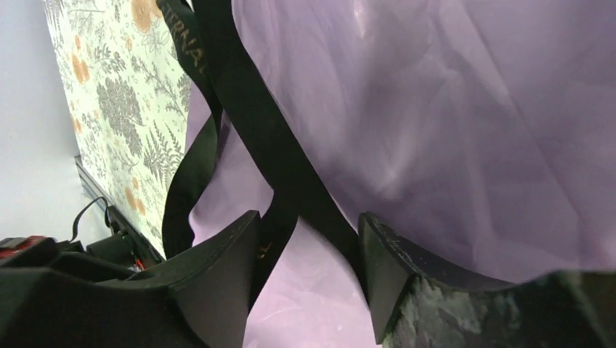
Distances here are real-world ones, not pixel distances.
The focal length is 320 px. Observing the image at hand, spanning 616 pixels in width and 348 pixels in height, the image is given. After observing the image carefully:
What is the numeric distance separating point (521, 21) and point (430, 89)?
30 mm

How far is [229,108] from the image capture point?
0.171m

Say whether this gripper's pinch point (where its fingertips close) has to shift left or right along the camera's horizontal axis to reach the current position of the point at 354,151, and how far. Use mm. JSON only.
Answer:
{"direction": "right", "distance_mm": 20}

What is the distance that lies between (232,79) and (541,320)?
0.163 metres

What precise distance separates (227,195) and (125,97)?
0.906ft

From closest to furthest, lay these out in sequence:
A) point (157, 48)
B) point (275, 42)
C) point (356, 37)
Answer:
point (356, 37)
point (275, 42)
point (157, 48)

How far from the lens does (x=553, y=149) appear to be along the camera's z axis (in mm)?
93

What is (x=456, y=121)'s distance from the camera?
0.345ft

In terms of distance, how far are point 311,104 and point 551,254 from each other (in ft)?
0.346

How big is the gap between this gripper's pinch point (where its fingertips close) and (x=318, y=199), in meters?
0.011

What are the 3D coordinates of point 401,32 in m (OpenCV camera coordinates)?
(0.031, -0.049, 0.106)

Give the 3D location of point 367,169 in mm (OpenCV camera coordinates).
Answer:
(24, -4, 134)

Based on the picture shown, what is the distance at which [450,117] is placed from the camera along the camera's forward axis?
10.6cm

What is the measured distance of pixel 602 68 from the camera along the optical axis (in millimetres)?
81

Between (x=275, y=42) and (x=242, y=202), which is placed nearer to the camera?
(x=275, y=42)

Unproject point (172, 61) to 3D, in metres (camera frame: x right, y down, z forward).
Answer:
(-0.127, -0.107, 0.287)

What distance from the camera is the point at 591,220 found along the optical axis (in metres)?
0.091

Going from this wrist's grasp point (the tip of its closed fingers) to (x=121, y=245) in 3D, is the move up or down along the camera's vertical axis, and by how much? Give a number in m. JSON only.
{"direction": "down", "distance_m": 0.095}

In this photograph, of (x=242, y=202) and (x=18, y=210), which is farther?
(x=18, y=210)

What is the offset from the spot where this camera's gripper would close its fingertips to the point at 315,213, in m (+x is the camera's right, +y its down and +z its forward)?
(0.003, 0.000, 0.009)

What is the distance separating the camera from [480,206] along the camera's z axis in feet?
0.358

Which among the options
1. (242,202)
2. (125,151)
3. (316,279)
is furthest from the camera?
(125,151)

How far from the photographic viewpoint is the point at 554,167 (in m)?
0.094

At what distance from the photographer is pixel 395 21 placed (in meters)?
0.106

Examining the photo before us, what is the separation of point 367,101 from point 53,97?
2.424ft

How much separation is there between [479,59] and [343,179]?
0.235ft

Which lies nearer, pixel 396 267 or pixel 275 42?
pixel 396 267
